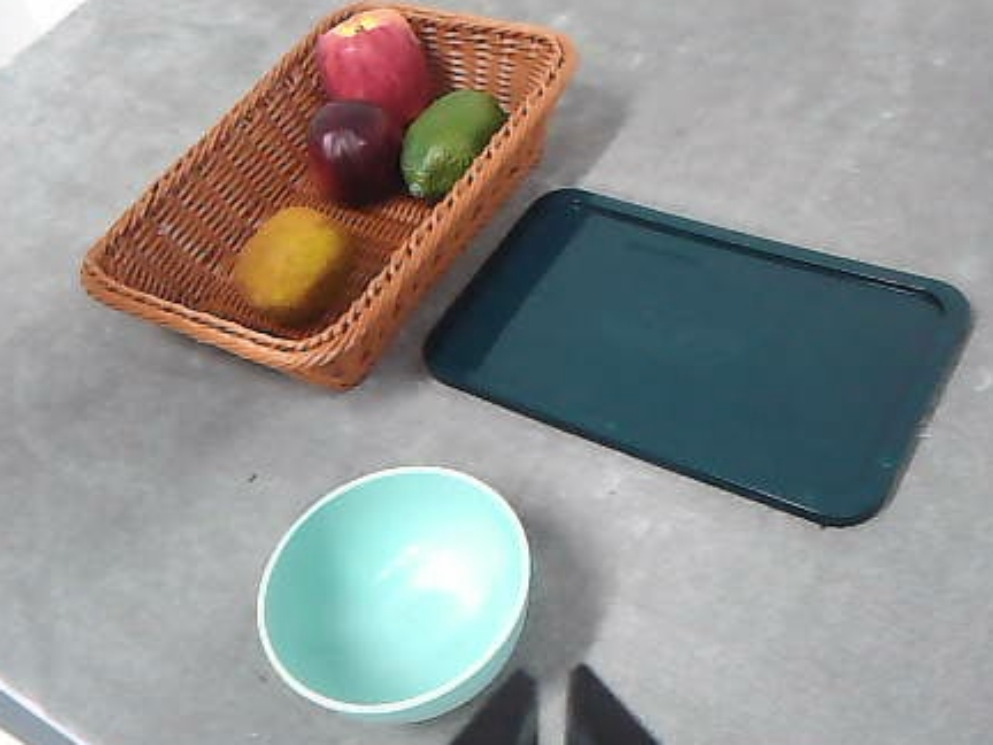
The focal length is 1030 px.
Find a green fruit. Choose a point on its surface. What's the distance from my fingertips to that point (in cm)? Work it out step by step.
Where the fingertips would meet: at (555, 703), depth: about 12.3 cm
Green fruit: at (449, 139), depth: about 61.2 cm
Ahead = object depth - fingertip depth = 61.2 - 12.3 = 48.9 cm
Right of the fingertips: about -5.9 cm
Down from the fingertips: about -21.6 cm
Total distance = sqrt(ahead^2 + right^2 + down^2) = sqrt(48.9^2 + (-5.9)^2 + (-21.6)^2) = 53.8 cm
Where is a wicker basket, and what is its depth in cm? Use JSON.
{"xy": [185, 274], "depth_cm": 63.8}
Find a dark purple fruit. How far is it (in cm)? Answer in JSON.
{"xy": [352, 146], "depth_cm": 62.0}
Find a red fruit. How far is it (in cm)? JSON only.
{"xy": [380, 58], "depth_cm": 64.5}
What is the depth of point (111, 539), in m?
0.550
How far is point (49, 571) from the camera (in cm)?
54.3
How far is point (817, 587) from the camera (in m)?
0.470
